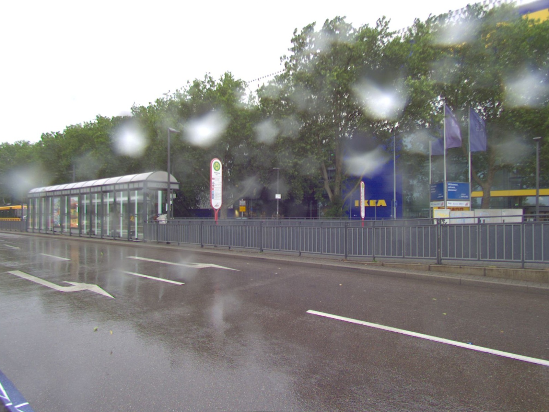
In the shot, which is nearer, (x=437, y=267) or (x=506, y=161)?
(x=437, y=267)

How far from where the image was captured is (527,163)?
34.5 metres

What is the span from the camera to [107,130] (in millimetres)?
62216

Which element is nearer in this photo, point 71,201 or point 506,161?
point 71,201

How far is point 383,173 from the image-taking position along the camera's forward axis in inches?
2317

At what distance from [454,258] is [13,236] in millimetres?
27488

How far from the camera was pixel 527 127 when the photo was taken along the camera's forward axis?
28.2 metres

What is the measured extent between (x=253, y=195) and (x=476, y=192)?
3602cm

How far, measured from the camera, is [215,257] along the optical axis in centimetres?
1076

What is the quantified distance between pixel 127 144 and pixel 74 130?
77.6ft

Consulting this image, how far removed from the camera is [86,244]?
53.2 feet

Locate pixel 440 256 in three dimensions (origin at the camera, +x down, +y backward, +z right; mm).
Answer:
(1034, -7253, 3467)

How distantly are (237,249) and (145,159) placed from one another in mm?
35235

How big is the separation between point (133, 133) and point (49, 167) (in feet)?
95.4

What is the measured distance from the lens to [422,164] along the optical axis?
117ft

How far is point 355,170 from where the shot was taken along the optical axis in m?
38.1

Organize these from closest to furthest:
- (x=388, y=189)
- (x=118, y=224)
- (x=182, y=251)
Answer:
(x=182, y=251)
(x=118, y=224)
(x=388, y=189)

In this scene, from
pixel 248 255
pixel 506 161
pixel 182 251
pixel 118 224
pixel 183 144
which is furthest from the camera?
pixel 183 144

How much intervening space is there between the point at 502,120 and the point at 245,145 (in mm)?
28935

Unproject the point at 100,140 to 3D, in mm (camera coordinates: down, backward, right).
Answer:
(-9854, -52220, -27027)

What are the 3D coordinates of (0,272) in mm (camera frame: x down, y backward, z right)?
(1639, -8480, -6938)

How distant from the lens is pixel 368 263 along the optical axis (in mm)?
8067

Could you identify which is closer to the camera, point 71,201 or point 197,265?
point 197,265
